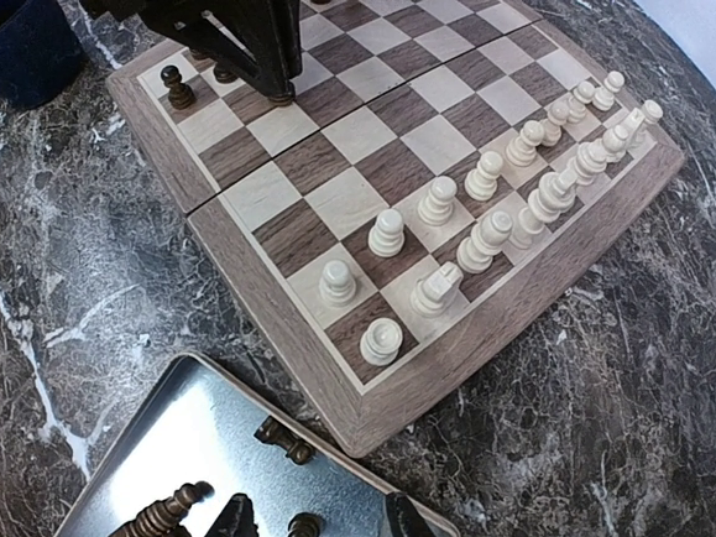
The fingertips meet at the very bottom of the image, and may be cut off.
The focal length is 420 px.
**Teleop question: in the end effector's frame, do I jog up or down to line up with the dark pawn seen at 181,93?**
For pointing at the dark pawn seen at 181,93, the required vertical shift in the gripper's frame is up.

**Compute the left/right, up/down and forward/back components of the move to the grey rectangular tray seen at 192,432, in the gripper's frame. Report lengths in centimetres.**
Shift 6.3 cm left, 6.0 cm down and 9.0 cm forward.

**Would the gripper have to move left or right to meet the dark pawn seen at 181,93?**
Left, judging by the image.

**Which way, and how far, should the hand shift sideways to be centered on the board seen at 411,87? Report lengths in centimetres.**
Best guess: 5.3 cm right.

